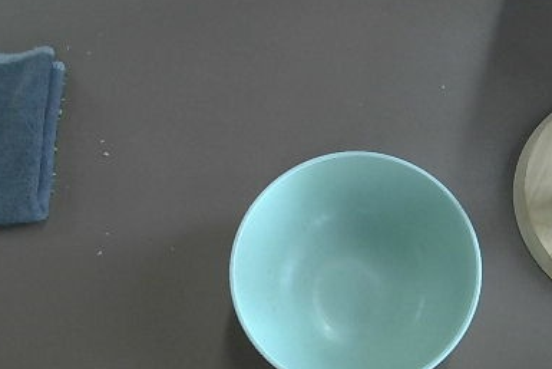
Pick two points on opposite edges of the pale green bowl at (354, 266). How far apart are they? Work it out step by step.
Actual size ≈ 13.3 cm
Edge pixels: (230, 273), (481, 273)
Apparent size = 481 - 230 = 251 px
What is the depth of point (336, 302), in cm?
39.9
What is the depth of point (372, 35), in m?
0.45
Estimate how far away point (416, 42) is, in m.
0.45
